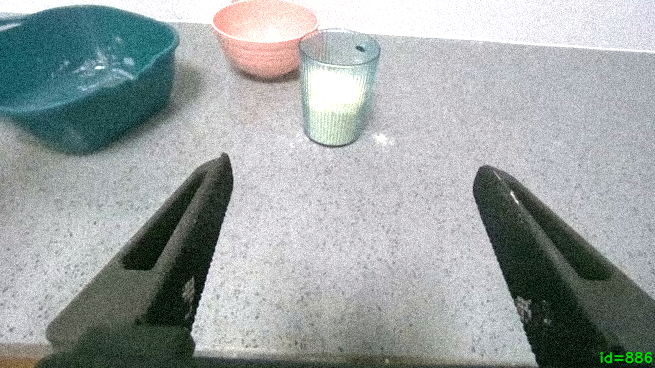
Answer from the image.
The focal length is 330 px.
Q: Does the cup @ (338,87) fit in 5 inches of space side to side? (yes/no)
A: Yes
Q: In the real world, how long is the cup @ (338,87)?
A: Approx. 5.1 inches
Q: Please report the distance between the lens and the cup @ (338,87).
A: Approx. 13.0 inches
